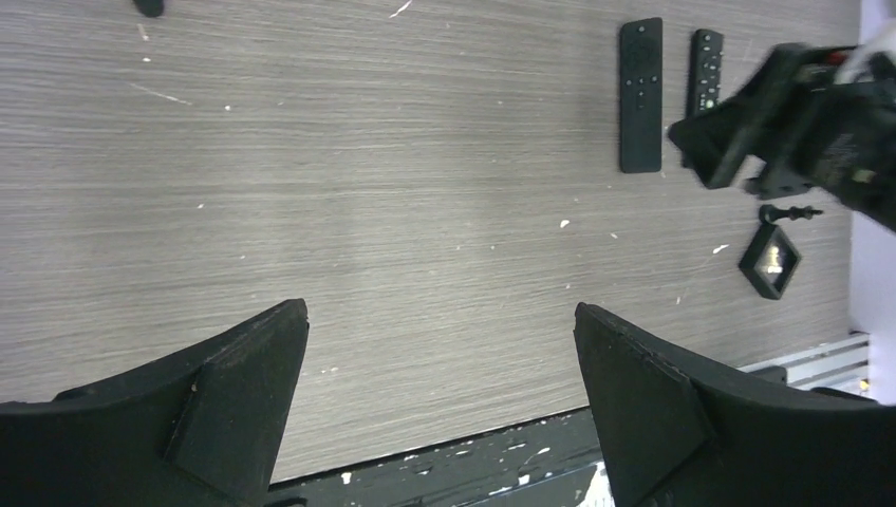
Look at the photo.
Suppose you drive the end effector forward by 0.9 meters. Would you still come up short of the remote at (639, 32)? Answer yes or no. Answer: no
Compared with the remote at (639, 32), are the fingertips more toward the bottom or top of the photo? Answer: bottom
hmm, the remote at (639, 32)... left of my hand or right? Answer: right
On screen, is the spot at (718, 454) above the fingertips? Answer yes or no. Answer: no
